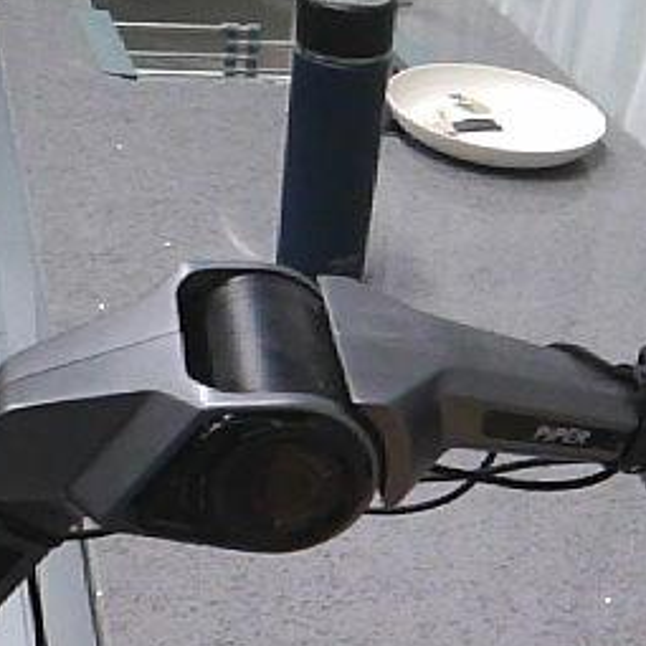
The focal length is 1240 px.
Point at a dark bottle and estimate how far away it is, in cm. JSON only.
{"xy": [340, 13], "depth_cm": 83.1}
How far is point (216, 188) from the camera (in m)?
1.09
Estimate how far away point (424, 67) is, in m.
1.33
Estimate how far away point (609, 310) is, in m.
1.01
